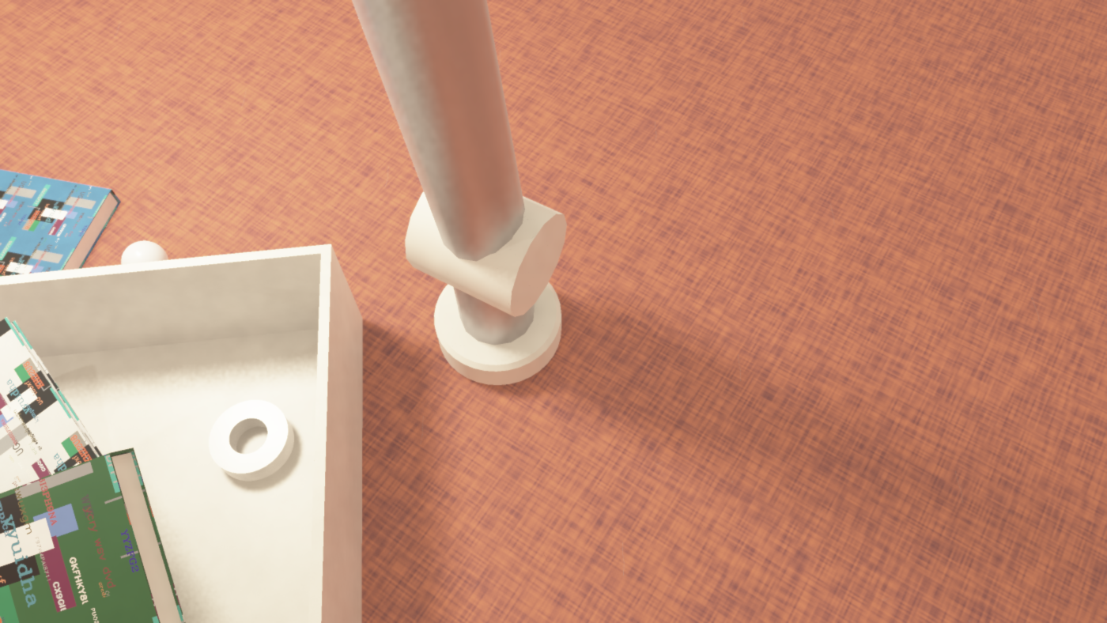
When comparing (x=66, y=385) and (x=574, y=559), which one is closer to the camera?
(x=574, y=559)

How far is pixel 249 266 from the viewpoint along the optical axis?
2.211 feet

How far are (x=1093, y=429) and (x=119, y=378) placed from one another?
840 millimetres

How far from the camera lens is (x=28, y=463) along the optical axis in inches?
22.50

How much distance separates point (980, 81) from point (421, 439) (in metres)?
0.70

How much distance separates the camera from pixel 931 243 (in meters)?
0.81

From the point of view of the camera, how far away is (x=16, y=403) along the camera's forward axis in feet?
1.92

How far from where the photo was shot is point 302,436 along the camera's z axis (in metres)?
0.72

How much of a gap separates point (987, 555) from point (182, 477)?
2.135 feet

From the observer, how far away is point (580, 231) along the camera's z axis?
32.39 inches

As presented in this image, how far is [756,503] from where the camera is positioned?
68.5 centimetres

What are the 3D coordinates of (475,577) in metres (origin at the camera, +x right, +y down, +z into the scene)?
(-0.061, 0.207, 0.658)

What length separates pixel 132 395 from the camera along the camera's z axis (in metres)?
0.74

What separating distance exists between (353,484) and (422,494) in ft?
0.20

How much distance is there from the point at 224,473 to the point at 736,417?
1.419 ft

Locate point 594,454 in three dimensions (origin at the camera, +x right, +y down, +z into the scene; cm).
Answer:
(3.4, 12.0, 70.8)

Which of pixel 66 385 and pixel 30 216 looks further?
pixel 30 216

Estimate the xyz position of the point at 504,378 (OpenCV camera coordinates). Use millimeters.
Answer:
(-42, 57, 726)

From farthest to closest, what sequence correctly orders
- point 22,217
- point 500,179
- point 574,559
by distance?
point 22,217
point 574,559
point 500,179

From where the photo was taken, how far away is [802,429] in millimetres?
716

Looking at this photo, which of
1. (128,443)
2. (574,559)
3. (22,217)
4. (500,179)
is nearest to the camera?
(500,179)

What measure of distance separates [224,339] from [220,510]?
0.16 metres
